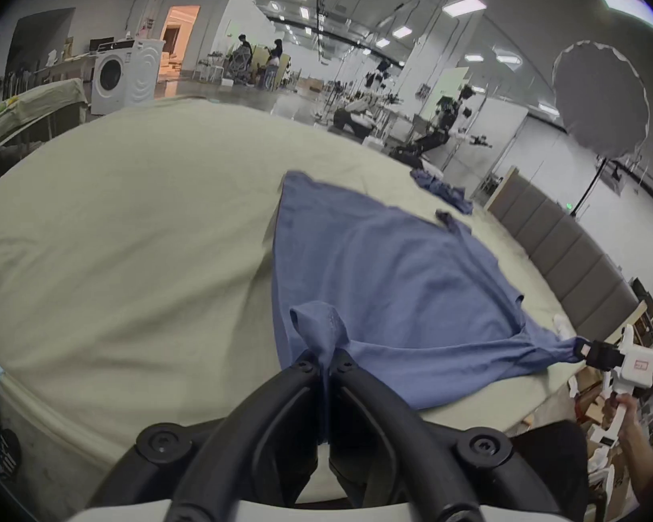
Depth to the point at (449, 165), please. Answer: 316.9 centimeters
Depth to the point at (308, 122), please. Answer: 324.9 centimeters
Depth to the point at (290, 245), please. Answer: 26.6 centimeters
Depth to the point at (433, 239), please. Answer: 45.7 centimeters
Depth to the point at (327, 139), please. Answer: 83.6 centimeters
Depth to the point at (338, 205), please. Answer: 40.3 centimeters
